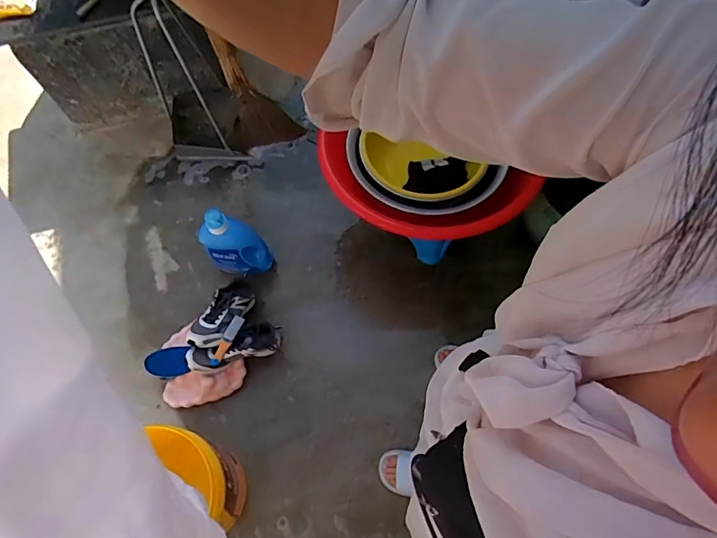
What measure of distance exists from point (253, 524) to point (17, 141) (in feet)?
5.387

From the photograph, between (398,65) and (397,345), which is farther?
(397,345)

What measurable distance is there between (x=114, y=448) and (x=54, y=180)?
1.938m

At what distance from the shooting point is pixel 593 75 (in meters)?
0.219

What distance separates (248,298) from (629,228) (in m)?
1.263

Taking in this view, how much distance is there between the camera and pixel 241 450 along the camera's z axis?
1.325 metres

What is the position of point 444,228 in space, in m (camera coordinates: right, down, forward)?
(0.213, -0.100, 1.110)

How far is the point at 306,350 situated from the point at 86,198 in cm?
100.8

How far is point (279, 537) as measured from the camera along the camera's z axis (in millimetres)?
1230

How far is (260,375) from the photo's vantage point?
1403 mm

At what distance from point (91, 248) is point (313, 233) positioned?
80.9 cm

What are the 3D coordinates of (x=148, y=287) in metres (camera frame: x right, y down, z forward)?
(-0.723, 0.063, 1.548)

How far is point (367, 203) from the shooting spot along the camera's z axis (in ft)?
3.875

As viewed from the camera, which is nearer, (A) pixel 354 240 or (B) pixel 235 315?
(B) pixel 235 315

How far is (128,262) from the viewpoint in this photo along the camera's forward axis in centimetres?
160.5

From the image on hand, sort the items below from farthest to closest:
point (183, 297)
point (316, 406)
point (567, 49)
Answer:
point (183, 297) → point (316, 406) → point (567, 49)

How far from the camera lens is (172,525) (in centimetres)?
35.7

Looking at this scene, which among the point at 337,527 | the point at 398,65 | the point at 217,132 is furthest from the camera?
the point at 217,132

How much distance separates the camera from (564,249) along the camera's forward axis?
286 mm

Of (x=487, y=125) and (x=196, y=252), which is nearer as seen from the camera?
(x=487, y=125)

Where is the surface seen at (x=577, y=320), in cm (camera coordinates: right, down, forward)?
(14.2, 3.3, 29.1)

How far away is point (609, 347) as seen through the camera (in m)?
0.244

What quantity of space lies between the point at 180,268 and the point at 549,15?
1.533m
